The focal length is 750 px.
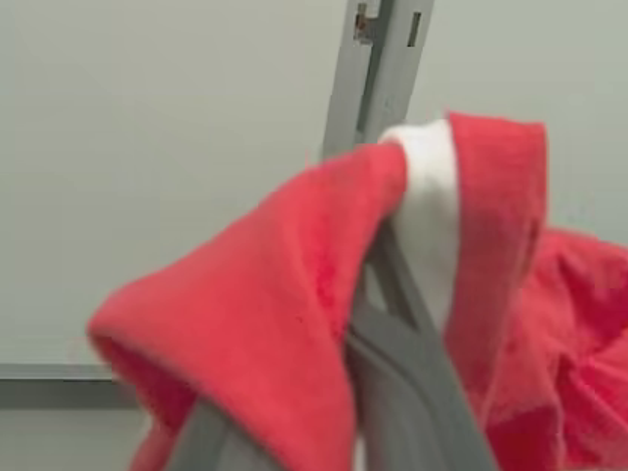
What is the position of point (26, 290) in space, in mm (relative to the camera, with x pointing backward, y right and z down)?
(-758, -292, 56)

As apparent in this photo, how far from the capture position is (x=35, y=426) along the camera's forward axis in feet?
2.735

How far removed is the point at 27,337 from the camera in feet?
2.578

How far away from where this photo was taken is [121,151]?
70.3cm

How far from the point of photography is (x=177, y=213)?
74.9cm

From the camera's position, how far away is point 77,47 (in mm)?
645

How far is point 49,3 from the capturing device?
2.037 ft

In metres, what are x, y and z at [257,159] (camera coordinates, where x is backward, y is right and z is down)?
(-0.736, -0.056, -0.076)

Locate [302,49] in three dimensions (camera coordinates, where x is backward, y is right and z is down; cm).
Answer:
(-68.8, -1.0, -17.6)

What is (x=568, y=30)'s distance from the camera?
72.7 cm

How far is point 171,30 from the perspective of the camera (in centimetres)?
65.5

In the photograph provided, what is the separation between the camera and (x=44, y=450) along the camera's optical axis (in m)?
0.811
